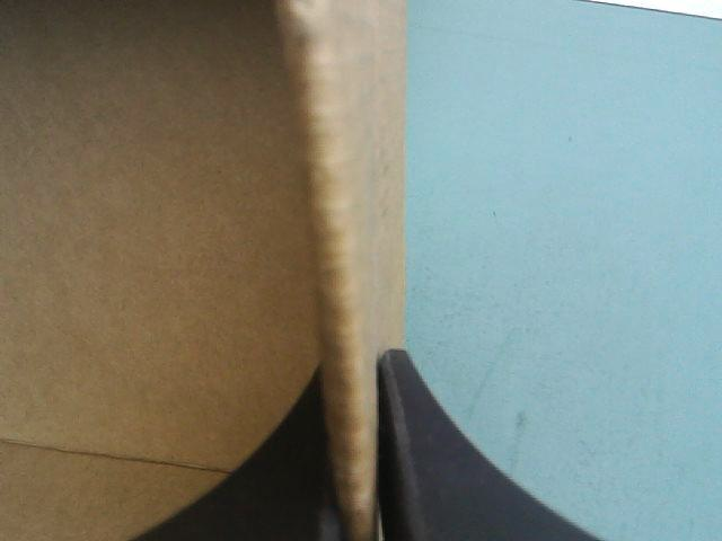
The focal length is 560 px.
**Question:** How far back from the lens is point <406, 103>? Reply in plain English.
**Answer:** About 45.8 cm from the camera.

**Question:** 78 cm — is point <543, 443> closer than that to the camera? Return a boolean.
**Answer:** true

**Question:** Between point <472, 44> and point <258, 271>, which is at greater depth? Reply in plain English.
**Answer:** That would be point <472, 44>.

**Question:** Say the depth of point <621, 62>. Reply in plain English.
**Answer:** About 46.3 cm.

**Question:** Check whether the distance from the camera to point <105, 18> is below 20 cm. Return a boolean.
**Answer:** true

